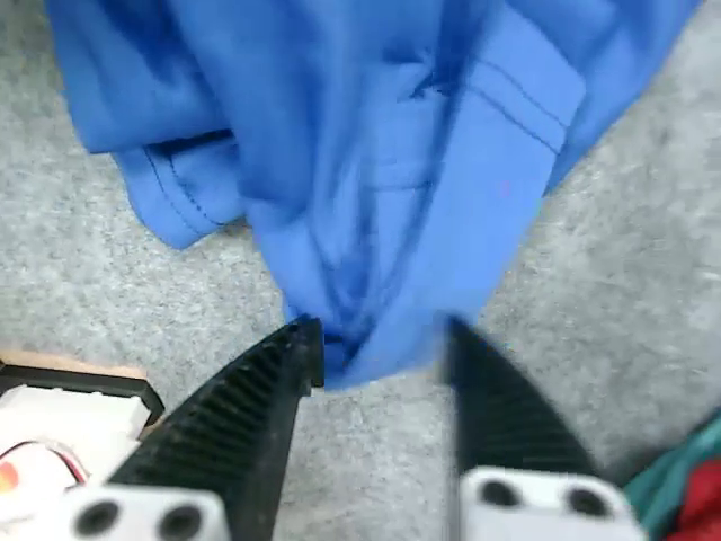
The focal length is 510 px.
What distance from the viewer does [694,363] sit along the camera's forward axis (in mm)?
202

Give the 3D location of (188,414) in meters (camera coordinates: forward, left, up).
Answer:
(0.095, 0.031, -0.028)

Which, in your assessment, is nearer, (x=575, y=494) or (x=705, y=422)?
(x=575, y=494)

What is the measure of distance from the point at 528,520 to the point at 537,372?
142 millimetres

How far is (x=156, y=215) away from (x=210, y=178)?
0.067 feet

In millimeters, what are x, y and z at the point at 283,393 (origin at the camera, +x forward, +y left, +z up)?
(109, 15, -28)

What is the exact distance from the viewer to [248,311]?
0.633 feet

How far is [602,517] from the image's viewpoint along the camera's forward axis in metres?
0.073

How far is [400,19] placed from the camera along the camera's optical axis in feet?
0.455

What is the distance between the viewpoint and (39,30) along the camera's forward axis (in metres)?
0.150

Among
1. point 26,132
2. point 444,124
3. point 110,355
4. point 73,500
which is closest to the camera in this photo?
point 73,500

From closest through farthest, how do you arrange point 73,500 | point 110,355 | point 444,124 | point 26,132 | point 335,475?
point 73,500
point 444,124
point 26,132
point 110,355
point 335,475

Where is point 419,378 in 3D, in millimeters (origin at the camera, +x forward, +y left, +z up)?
(206, -26, -46)

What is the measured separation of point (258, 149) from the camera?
0.458 feet

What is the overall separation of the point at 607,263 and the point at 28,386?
225 millimetres

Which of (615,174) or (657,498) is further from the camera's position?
(657,498)

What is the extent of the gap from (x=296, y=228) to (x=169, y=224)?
42 mm

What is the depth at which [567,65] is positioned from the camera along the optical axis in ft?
0.462

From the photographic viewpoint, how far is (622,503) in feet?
0.246

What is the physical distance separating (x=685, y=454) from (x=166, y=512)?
0.731 ft

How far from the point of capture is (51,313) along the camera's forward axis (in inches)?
7.52

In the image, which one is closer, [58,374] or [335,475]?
[58,374]

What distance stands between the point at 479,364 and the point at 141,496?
0.072m
